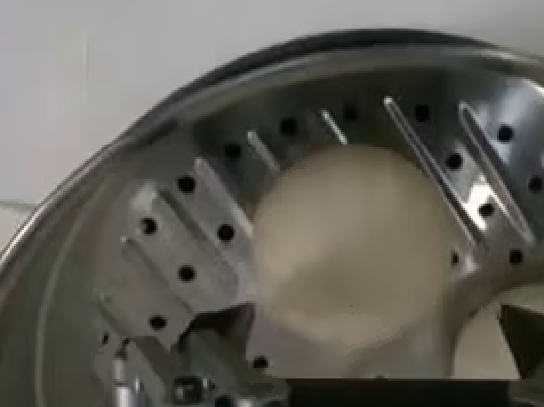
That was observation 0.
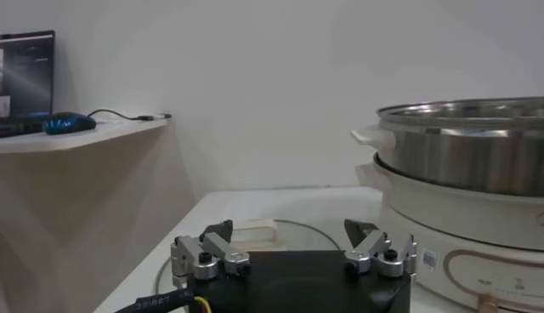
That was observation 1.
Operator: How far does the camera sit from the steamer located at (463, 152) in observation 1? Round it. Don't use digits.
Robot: Eleven inches.
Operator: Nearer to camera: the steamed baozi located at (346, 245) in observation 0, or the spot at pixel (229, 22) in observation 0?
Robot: The steamed baozi located at (346, 245) in observation 0.
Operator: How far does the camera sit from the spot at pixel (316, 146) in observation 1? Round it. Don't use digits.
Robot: Twenty-nine inches.
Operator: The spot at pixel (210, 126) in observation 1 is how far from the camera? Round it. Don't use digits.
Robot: Twenty-nine inches.
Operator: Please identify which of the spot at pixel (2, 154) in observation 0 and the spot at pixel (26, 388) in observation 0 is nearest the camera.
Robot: The spot at pixel (26, 388) in observation 0.
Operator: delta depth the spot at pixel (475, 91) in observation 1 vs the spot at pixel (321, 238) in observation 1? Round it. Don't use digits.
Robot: Seven inches.
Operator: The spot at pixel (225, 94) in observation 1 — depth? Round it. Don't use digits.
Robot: Twenty-eight inches.
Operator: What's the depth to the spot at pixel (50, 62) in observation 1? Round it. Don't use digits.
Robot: Twenty-nine inches.
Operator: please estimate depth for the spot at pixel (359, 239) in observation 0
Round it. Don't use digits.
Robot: Eight inches.
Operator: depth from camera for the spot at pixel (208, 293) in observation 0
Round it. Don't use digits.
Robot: Eleven inches.
